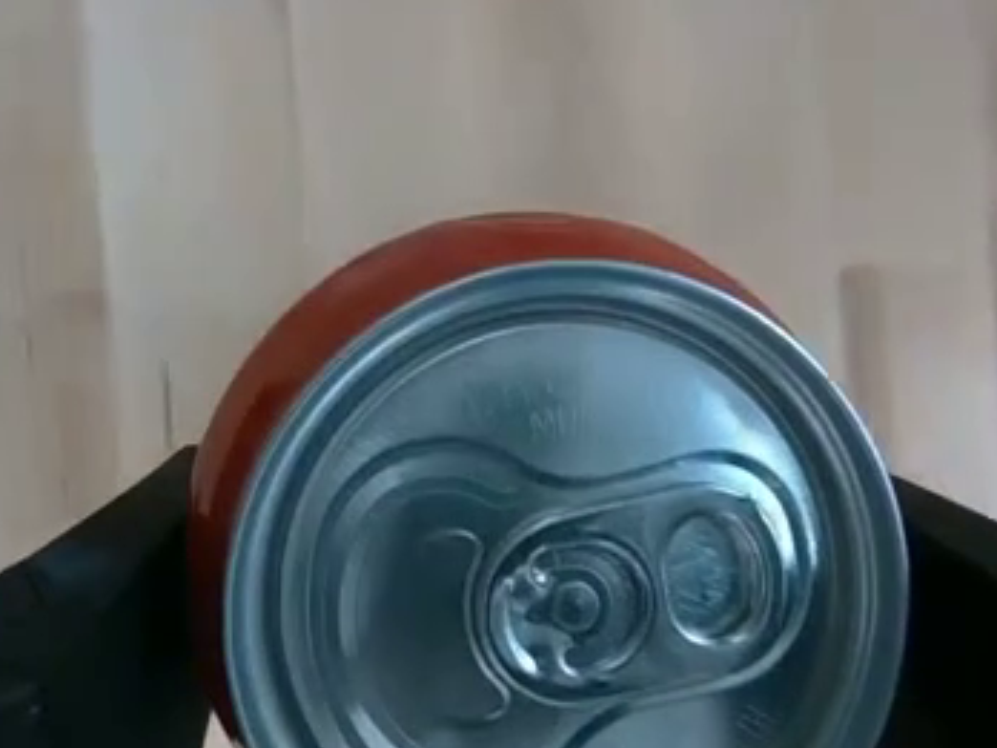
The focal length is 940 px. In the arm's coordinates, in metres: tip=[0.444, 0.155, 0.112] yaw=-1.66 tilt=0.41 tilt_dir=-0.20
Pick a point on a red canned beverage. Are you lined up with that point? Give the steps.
Red canned beverage: at (548, 563)
Going straight down, the gripper lands at: (547, 493)
Gap right in the picture ≈ -0.005 m
Gap up in the picture ≈ -0.001 m
Picture right, in the arm's axes = (cos(yaw), sin(yaw)) = (cos(-1.66), sin(-1.66)) = (-0.089, -0.996)
Picture up, in the arm's axes = (-sin(yaw), cos(yaw)) = (0.996, -0.089)
Move = gap right × picture right + gap up × picture up = -0.005 × (-0.089, -0.996) + (-0.001) × (0.996, -0.089) = (-0.001, 0.005) m
New position = tip + move = (0.444, 0.155) + (-0.001, 0.005) = (0.443, 0.160) m
Length of the move = √((-0.001)² + 0.005²) = 0.005 m
Lined up (within 0.02 m)? 0.005 < 0.02, so yes
